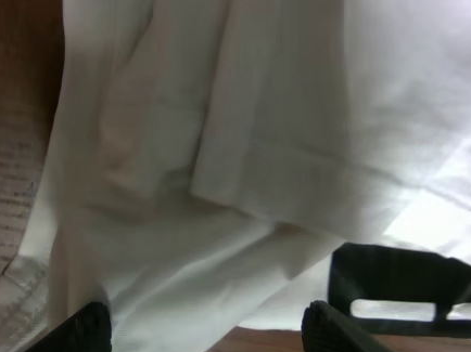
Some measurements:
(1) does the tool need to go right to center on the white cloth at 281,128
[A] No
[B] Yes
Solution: [B] Yes
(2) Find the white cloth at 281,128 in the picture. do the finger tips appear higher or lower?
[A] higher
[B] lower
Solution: [B] lower
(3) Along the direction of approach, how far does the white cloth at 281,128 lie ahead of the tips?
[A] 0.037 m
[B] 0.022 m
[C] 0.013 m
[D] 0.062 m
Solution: [A] 0.037 m
